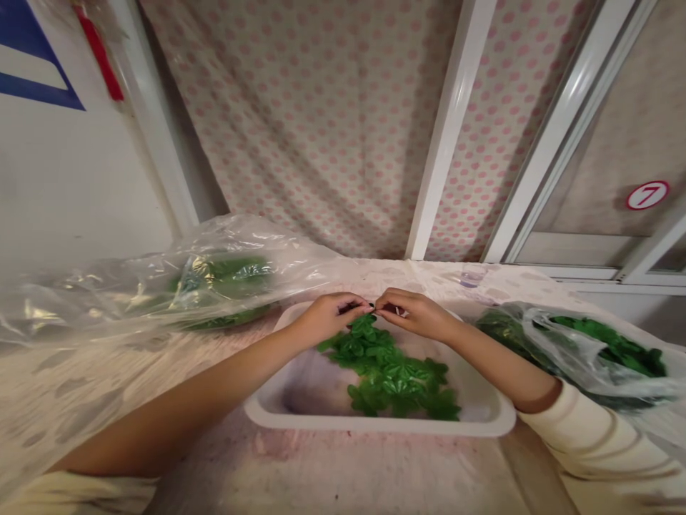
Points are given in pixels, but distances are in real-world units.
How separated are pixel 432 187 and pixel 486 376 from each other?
1.984 feet

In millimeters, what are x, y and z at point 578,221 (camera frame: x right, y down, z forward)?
(861, -175, 767)

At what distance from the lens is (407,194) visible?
75.3 centimetres

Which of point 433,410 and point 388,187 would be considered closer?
point 433,410

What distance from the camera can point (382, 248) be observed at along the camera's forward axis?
91.9 centimetres

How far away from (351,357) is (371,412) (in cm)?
8.6

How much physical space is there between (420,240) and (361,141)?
44.2 cm

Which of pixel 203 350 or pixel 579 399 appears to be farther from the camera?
pixel 203 350

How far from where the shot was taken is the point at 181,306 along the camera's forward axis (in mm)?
346

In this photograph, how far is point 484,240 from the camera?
0.831 meters

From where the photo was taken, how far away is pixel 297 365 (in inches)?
13.46

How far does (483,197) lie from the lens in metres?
0.735

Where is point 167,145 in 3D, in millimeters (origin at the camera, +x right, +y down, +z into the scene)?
(-488, -417, 660)

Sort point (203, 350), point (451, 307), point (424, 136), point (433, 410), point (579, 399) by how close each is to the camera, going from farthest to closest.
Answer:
point (424, 136), point (451, 307), point (203, 350), point (433, 410), point (579, 399)

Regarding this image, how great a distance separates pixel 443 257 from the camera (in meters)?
0.909

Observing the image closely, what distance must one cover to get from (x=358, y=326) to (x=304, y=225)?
0.638 meters

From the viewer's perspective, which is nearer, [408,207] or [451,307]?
[451,307]

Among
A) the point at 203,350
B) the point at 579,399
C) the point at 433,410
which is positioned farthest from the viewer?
the point at 203,350

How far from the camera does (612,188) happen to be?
26.62 inches

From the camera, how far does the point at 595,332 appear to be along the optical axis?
306 mm

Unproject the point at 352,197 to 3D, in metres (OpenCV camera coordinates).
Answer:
(0.035, -0.275, 0.774)

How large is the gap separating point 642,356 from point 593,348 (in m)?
0.164

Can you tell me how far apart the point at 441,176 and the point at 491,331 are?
1.768 feet
